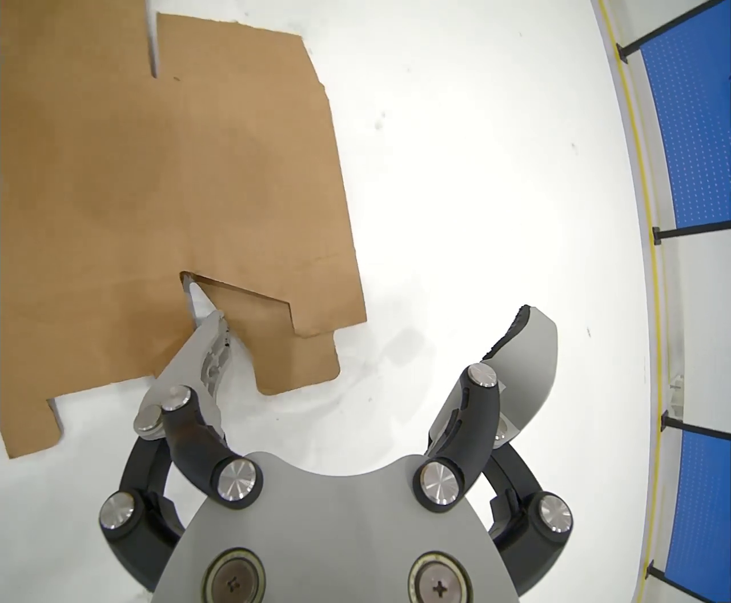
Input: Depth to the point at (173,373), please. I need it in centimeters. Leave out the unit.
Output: 9.2
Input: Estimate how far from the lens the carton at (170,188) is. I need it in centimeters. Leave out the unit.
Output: 12.2
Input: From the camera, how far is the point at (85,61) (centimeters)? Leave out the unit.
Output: 11.1
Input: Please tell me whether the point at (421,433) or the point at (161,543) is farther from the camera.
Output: point at (421,433)
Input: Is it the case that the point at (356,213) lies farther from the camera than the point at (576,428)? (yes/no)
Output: no
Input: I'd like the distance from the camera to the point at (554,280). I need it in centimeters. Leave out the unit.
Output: 22.7
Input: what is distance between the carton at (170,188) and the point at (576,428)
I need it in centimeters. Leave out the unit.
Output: 35.9
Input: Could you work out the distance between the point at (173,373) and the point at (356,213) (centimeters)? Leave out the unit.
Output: 11.7
